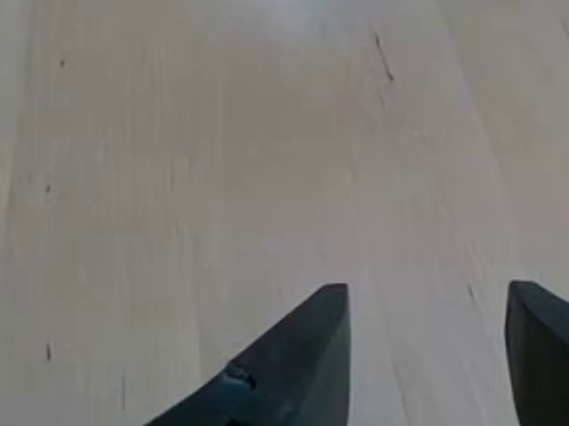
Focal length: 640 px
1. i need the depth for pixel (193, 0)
23.8 cm
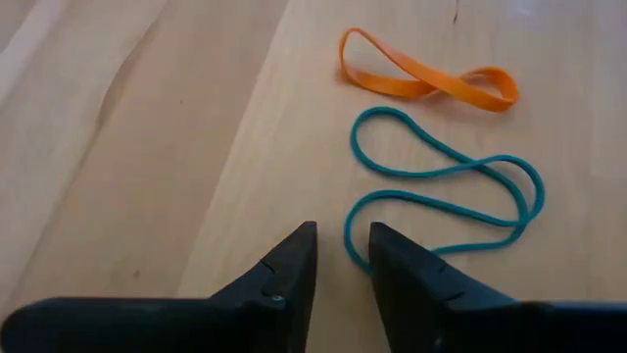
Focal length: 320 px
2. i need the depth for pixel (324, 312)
10.1 cm
